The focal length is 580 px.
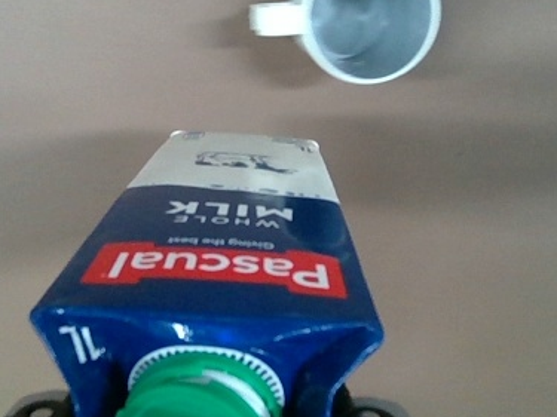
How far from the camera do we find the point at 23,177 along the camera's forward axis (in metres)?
0.45

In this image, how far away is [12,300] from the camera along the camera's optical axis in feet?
1.60

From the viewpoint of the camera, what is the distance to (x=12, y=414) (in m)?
0.12

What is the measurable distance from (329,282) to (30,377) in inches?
18.79

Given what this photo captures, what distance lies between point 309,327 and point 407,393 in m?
0.50

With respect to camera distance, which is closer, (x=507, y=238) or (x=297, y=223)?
(x=297, y=223)

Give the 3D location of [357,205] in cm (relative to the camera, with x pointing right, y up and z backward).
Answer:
(6.6, 0.3, -49.1)

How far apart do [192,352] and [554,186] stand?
0.47 metres

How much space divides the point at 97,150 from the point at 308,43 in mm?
198

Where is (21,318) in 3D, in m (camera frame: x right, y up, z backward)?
(-0.223, -0.095, -0.495)

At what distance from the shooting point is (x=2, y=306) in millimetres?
489

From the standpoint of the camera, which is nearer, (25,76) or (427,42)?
(427,42)

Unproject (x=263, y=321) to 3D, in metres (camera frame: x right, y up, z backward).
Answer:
(-0.003, -0.021, -0.107)

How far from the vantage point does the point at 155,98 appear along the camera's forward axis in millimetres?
440

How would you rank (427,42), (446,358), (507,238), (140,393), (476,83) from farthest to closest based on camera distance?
1. (446,358)
2. (507,238)
3. (476,83)
4. (427,42)
5. (140,393)

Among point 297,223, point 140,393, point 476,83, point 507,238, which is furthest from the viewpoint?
point 507,238

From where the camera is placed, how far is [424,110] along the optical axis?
468 millimetres

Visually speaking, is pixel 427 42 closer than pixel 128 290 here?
No

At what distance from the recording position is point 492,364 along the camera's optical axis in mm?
568

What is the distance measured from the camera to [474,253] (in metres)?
0.52

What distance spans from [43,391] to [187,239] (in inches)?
18.12

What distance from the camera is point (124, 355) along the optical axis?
11.0 centimetres

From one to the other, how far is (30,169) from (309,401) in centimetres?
39.9
